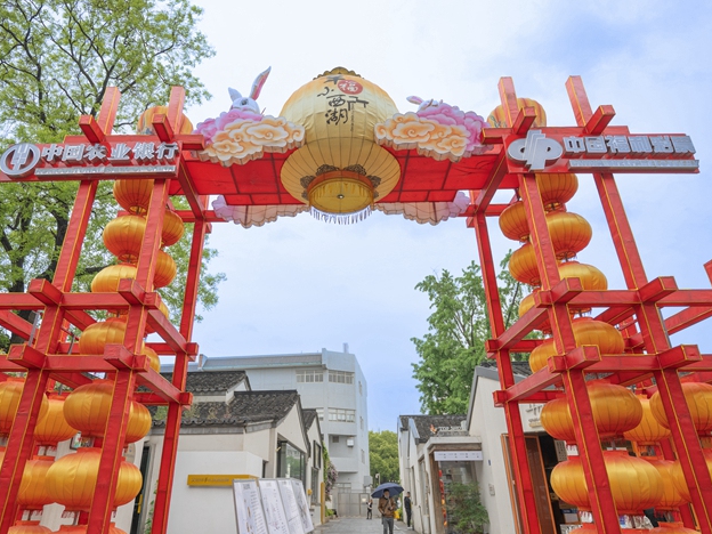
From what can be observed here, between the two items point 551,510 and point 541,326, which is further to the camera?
point 551,510

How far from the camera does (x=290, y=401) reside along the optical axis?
52.8 ft

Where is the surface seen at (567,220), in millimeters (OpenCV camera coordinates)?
(2225, -480, 4709)

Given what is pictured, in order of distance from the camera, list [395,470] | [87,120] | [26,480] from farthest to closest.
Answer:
1. [395,470]
2. [87,120]
3. [26,480]

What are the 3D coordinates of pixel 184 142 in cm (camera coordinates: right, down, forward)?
(-185, -134, 491)

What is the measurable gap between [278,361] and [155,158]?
36711mm

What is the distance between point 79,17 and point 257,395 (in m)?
13.2

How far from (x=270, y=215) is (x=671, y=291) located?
4.56 m

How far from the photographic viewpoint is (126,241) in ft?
16.1

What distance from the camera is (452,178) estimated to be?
215 inches

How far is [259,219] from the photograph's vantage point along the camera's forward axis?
6.08 m

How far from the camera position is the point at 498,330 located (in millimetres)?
5376

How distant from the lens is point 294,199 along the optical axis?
5.66m

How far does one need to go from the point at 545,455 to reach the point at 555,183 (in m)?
9.50

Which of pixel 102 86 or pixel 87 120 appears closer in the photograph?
pixel 87 120

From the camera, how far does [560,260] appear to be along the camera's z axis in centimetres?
483

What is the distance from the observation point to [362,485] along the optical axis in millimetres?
36733

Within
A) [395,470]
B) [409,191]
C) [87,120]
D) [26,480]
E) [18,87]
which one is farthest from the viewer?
[395,470]

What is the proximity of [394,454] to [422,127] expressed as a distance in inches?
1955

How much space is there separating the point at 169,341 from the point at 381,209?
3.06m

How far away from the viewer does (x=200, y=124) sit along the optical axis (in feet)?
16.5

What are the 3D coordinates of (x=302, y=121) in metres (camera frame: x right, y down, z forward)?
(-0.55, -1.51, 4.74)
